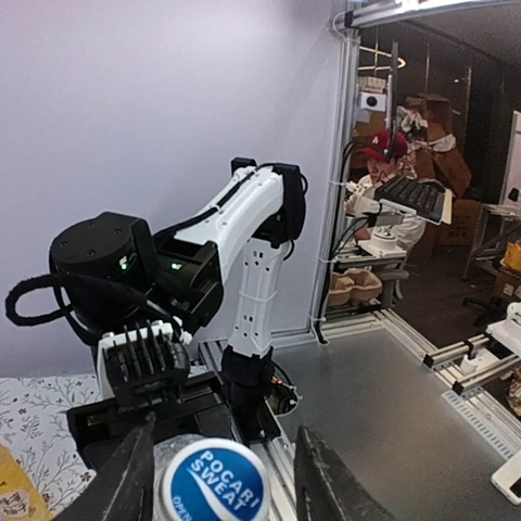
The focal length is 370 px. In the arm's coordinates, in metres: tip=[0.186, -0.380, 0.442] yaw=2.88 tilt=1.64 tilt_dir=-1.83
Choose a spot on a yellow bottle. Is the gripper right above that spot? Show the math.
Yellow bottle: at (15, 498)
Going straight down, the gripper lands at: (224, 444)
Error right in the picture ≈ -0.235 m
Error up in the picture ≈ 0.129 m, ignoring height (the point only appears below the landing spot because of the viewpoint)
Picture right, in the arm's axes = (cos(yaw), sin(yaw)) = (cos(2.88), sin(2.88)) = (-0.966, 0.259)
Picture up, in the arm's axes = (-sin(yaw), cos(yaw)) = (-0.259, -0.966)
Move = error right × picture right + error up × picture up = -0.235 × (-0.966, 0.259) + 0.129 × (-0.259, -0.966) = (0.194, -0.185) m
Goal = tip + move = (0.186, -0.380) + (0.194, -0.185) = (0.380, -0.565) m
Distance to move = √(0.194² + (-0.185)²) = 0.268 m
Lined up (within 0.02 m)? 0.268 ≥ 0.02, so no
